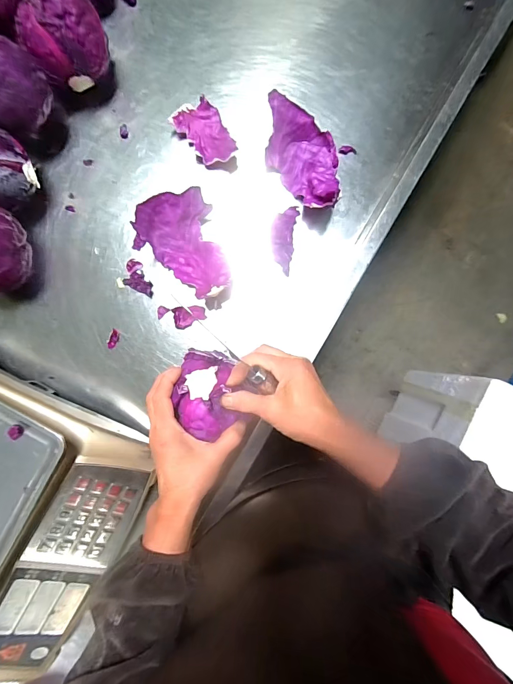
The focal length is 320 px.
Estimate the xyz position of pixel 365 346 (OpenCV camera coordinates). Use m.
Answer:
(0.426, 0.019, 1.272)

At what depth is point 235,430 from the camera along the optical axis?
1.162ft

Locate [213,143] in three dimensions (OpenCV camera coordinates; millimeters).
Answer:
(-60, -279, 455)

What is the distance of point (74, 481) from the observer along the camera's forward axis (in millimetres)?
382

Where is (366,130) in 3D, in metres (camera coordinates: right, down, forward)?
(0.158, -0.304, 0.467)

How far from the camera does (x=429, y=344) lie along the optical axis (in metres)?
1.298

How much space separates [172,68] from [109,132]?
5.14 inches

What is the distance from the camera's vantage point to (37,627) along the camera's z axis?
1.321ft

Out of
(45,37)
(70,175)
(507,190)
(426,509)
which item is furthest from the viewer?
(507,190)

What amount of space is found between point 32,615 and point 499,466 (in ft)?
2.884

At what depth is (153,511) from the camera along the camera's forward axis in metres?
0.336

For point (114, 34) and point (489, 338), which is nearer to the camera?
point (114, 34)

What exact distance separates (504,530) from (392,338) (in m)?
1.087

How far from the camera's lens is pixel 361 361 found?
126.9 centimetres

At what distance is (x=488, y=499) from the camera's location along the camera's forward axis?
27.0 cm

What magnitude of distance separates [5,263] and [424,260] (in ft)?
4.332

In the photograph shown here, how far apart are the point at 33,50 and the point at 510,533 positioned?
2.323ft

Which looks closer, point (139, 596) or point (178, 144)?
point (139, 596)

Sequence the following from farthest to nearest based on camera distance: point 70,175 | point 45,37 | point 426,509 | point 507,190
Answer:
point 507,190 → point 70,175 → point 45,37 → point 426,509

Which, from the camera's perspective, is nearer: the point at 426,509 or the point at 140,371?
the point at 426,509

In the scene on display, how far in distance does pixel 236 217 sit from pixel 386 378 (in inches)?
38.93

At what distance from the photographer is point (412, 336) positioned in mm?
1284

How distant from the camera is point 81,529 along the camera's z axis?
401 mm
